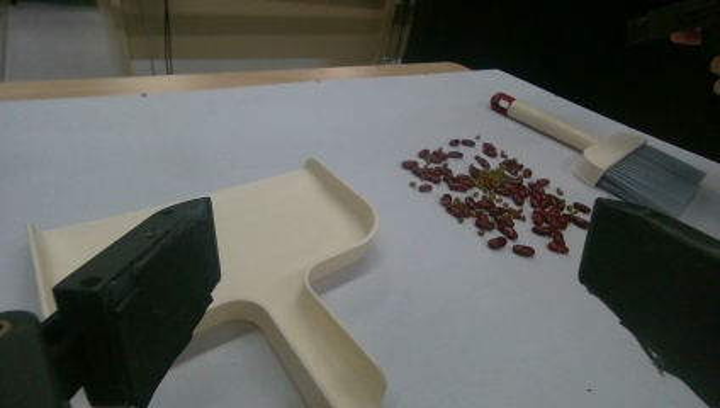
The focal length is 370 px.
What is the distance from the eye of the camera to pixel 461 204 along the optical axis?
294 mm

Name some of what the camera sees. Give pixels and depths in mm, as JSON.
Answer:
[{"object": "dustpan", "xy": [257, 230], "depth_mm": 230}]

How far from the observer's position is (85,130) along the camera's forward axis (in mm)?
288

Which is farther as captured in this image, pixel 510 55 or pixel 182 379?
pixel 510 55

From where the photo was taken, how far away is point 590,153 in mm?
382

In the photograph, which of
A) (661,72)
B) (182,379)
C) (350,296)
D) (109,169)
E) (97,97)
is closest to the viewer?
(182,379)

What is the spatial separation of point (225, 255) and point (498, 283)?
0.548 ft

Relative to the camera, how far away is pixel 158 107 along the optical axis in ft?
1.116

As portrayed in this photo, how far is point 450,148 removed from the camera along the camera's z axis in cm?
37.9

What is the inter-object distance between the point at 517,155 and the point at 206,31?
4.448 ft

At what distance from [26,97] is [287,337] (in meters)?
0.358

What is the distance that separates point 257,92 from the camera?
41.1 cm

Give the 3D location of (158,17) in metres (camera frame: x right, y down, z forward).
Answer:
(-0.699, -0.646, 1.268)

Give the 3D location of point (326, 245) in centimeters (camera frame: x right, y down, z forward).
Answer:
(-2.1, 2.6, 23.0)

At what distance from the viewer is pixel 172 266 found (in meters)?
0.069

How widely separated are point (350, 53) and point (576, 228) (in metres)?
1.635

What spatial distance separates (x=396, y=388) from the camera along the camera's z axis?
0.166 meters

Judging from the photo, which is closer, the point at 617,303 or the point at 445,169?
the point at 617,303
